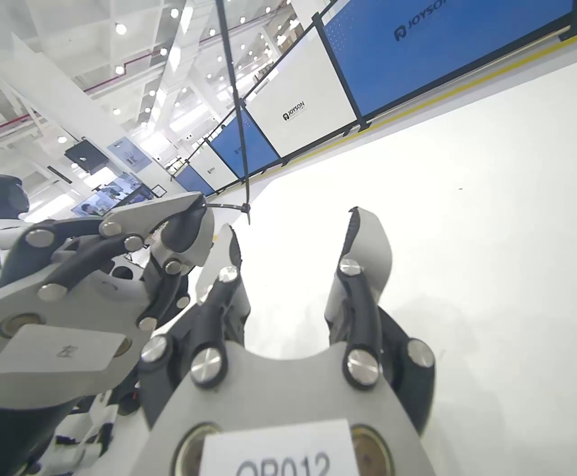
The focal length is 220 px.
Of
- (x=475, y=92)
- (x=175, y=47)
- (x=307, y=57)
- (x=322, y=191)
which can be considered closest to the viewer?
(x=322, y=191)

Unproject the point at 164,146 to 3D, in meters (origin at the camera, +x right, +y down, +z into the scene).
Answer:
(-3.613, -2.305, 5.736)

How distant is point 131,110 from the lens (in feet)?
18.06

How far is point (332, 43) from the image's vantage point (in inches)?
71.35

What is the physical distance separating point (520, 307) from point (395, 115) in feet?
7.32

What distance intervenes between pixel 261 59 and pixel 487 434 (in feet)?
24.07

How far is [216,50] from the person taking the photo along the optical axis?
5.61 m

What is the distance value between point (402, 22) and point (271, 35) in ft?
18.35

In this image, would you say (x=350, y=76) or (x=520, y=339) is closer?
(x=520, y=339)

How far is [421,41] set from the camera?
1549 mm

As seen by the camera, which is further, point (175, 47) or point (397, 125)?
point (175, 47)

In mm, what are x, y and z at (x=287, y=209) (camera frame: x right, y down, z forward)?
(-7, -40, 464)

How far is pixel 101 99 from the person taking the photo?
493.0 cm

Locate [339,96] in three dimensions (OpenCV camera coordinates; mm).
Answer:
(495, -1358, 2102)

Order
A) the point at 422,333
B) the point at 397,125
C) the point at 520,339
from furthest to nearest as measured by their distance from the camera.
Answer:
the point at 397,125
the point at 422,333
the point at 520,339

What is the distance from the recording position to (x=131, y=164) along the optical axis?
4.17 m

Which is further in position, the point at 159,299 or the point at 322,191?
the point at 322,191

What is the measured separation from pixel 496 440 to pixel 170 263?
8.83 inches

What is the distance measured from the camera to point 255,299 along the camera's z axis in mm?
305

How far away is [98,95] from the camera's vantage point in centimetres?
485.3

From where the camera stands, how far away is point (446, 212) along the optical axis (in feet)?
0.72

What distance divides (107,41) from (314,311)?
7281mm

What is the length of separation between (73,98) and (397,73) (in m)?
5.36
